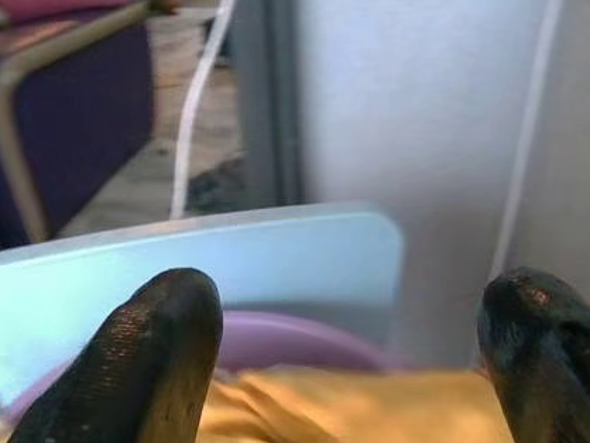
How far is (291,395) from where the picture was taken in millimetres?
316

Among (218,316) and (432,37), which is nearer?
(218,316)

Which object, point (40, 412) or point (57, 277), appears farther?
point (57, 277)

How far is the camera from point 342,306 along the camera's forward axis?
0.507 metres

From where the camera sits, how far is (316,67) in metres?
0.800

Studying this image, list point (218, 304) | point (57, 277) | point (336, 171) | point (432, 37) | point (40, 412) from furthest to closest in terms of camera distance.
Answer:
point (336, 171), point (432, 37), point (57, 277), point (218, 304), point (40, 412)

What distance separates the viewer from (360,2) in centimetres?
74.4

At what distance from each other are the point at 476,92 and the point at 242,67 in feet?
1.021

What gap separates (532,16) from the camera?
706 mm

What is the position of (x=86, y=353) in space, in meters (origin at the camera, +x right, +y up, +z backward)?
(-0.026, -0.016, -0.071)

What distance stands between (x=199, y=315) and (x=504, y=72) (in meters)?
0.749

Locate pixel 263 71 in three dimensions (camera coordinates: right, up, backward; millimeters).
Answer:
(-41, 193, -757)

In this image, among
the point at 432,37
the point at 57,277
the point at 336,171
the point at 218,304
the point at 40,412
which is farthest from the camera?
the point at 336,171

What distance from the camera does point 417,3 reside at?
730 millimetres

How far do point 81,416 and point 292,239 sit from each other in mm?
415

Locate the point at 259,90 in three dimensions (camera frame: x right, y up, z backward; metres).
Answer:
(-0.047, 0.170, -0.769)

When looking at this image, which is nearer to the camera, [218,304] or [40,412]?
[40,412]

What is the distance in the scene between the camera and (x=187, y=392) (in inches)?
3.17

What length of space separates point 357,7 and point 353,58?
0.211 ft

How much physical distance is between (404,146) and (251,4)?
0.936 ft

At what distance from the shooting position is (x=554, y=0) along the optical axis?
672mm

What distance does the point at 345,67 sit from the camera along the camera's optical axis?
2.600ft

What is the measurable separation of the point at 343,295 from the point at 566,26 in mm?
417
